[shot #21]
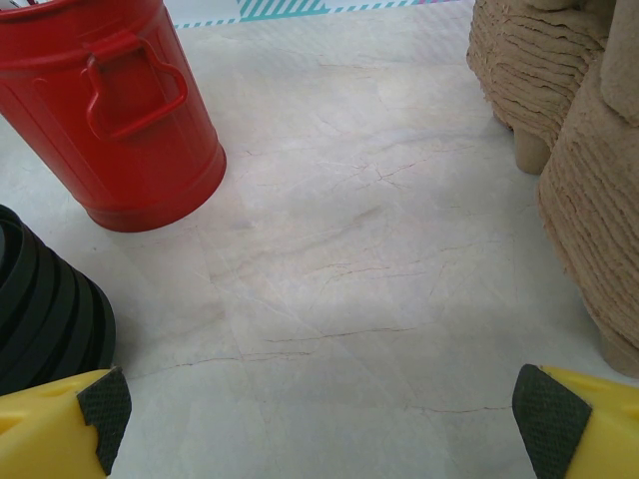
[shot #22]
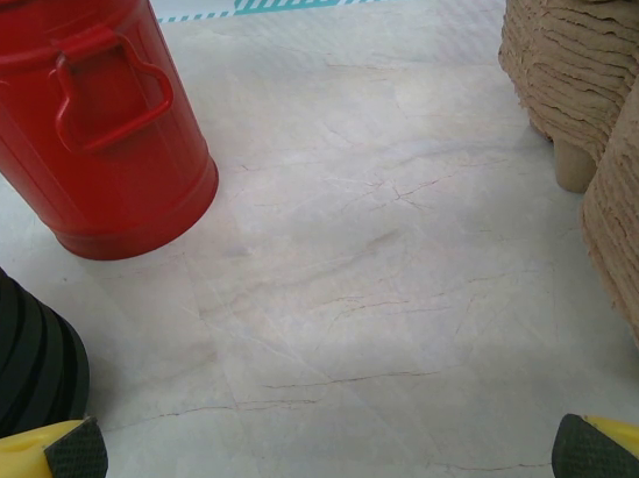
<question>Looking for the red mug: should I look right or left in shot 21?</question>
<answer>left</answer>
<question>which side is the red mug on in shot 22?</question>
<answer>left</answer>
